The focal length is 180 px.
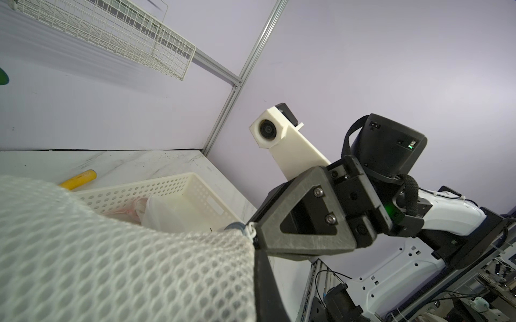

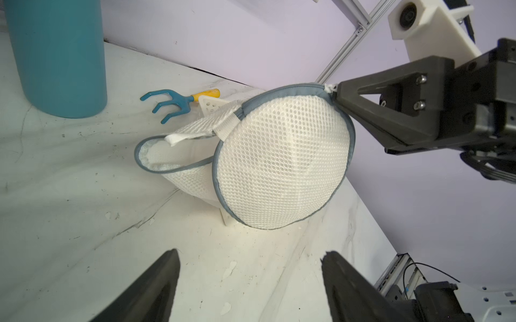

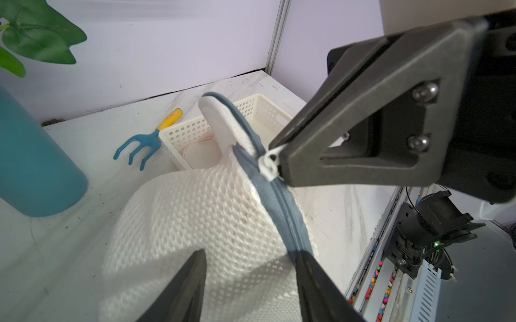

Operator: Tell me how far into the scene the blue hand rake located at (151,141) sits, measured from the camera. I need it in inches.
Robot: ~18.1 inches
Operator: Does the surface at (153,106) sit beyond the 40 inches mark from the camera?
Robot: No
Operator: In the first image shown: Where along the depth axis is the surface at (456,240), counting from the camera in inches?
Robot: ~13.5 inches
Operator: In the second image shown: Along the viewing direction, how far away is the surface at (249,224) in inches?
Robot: ~8.0 inches
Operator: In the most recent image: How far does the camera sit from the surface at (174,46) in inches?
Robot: ~21.3 inches
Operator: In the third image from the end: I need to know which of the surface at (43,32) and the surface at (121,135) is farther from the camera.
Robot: The surface at (121,135)
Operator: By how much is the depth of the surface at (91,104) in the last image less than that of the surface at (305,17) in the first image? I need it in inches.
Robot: 9.3 inches
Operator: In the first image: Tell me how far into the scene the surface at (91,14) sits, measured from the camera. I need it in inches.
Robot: ~14.9 inches
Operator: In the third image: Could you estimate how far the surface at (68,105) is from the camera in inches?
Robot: ~17.8 inches
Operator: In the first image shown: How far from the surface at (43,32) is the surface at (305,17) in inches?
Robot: ~30.6 inches
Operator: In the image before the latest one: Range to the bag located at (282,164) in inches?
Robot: ~6.8 inches
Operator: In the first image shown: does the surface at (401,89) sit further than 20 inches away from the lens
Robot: Yes
